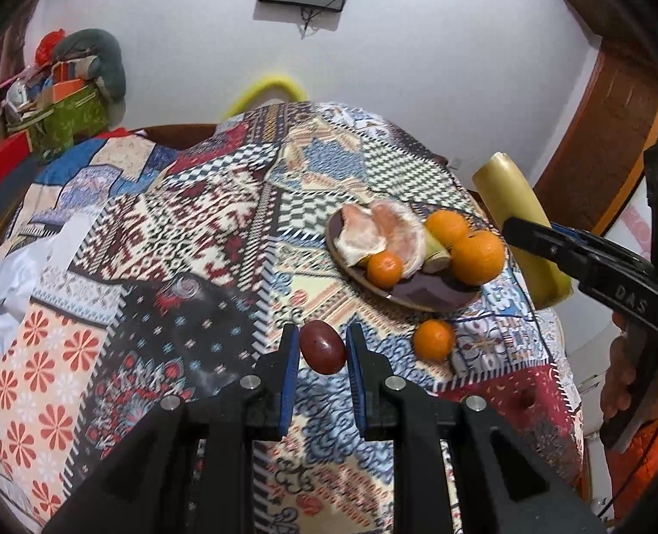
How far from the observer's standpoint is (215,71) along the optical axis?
984 mm

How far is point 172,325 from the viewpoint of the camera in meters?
0.161

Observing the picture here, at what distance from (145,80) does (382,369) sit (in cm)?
163.6

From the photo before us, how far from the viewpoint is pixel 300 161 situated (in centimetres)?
41.7

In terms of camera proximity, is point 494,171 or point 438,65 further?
point 438,65

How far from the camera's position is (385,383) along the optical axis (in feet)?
0.254

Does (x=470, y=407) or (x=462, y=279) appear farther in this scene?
(x=462, y=279)

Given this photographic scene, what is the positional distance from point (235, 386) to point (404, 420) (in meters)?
0.052

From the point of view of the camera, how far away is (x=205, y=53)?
0.892 m

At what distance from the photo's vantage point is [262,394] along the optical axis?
73mm

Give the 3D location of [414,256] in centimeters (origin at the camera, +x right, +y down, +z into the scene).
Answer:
(8.6, -1.0, 26.0)

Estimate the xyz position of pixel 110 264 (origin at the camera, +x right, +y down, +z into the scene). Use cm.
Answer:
(-21.9, -0.2, 20.0)

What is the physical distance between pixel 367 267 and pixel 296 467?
0.179 m

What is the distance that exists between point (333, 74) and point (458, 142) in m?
0.943

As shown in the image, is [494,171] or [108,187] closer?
[494,171]

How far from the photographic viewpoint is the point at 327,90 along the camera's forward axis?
1.183 meters

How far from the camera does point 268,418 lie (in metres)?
0.066

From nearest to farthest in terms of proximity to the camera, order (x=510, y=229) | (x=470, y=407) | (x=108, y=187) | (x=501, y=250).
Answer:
1. (x=470, y=407)
2. (x=510, y=229)
3. (x=501, y=250)
4. (x=108, y=187)

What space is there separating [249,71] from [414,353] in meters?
1.414

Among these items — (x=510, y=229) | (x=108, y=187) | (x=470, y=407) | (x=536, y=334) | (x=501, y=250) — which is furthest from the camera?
(x=108, y=187)

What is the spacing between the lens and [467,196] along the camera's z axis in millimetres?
616

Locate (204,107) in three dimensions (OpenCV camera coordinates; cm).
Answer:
(-66.4, -85.8, 112.5)

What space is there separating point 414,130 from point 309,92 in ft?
2.207
